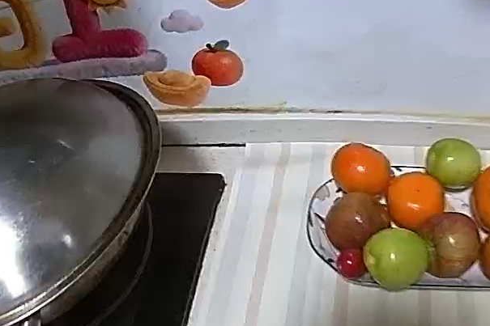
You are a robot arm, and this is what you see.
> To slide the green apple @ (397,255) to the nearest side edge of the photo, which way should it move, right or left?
right
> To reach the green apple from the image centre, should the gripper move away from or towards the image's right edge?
towards
